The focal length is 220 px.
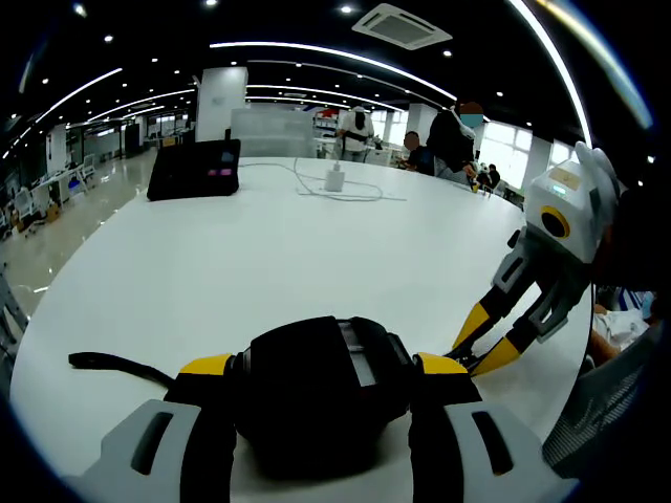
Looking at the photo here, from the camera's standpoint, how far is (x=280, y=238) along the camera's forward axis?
1.025 ft

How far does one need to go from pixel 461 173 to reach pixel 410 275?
57.54 inches

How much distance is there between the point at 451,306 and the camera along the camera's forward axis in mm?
232

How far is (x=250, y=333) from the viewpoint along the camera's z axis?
0.17 m

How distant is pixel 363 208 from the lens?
1.557ft

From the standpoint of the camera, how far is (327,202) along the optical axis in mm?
473

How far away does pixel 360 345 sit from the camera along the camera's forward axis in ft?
0.26

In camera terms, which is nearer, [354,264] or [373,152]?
[354,264]

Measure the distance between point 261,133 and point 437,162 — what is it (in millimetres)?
1141

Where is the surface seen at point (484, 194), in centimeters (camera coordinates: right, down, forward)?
(109.1, -42.7, 124.6)

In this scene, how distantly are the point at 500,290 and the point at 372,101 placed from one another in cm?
673.3

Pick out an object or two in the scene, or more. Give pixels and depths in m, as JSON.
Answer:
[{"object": "case", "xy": [319, 383], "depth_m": 0.066}]

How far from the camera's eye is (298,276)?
0.810ft

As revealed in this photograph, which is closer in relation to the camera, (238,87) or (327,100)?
(238,87)

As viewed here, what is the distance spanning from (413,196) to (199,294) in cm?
65.3

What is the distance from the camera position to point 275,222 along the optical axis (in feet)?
1.17

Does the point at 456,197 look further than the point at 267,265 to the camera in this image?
Yes

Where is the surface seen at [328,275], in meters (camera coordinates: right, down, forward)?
(-0.002, 0.023, 0.256)
